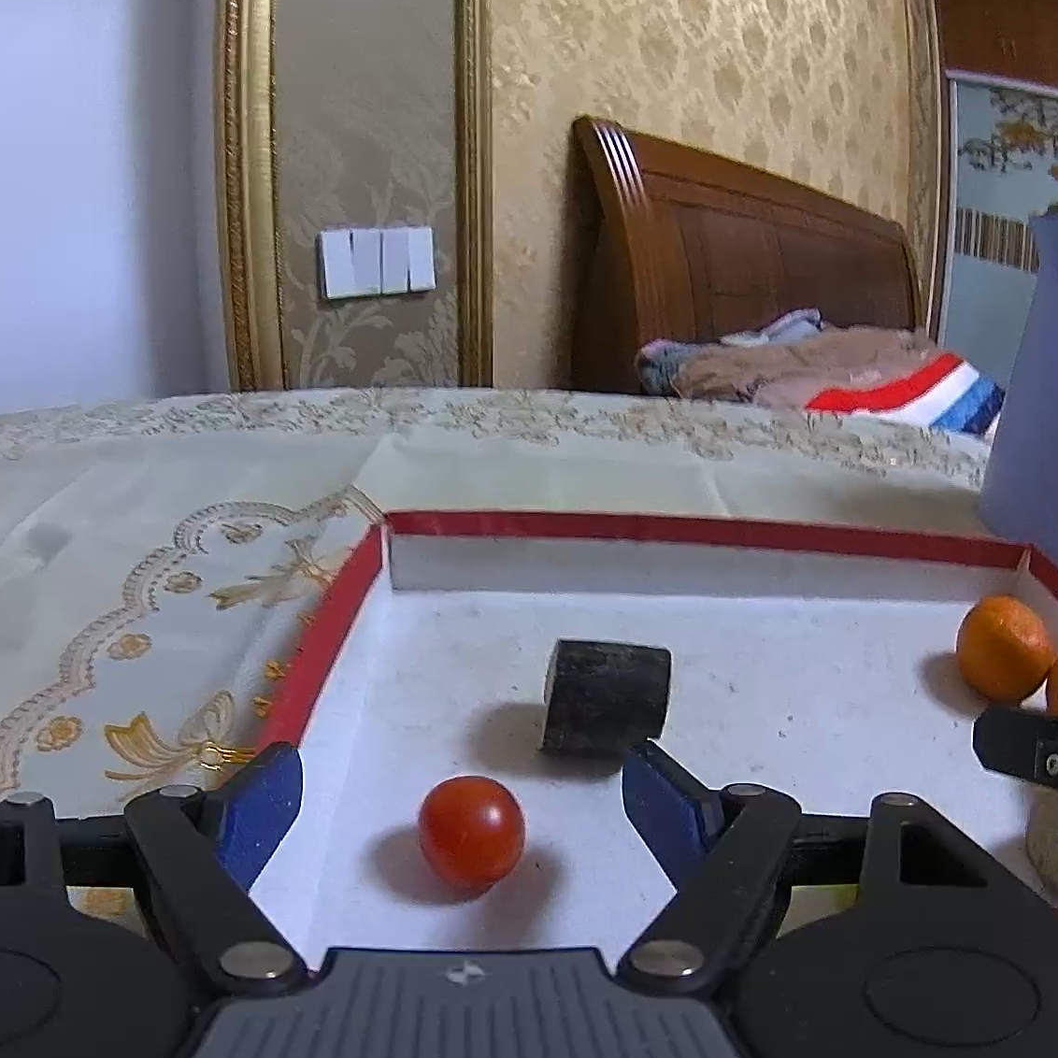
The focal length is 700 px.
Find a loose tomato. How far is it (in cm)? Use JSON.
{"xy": [471, 832], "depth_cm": 15.7}
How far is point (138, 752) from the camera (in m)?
0.204
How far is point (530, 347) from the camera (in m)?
1.126
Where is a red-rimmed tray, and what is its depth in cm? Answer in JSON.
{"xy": [705, 528], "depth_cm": 27.2}
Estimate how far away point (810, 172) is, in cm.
151.5
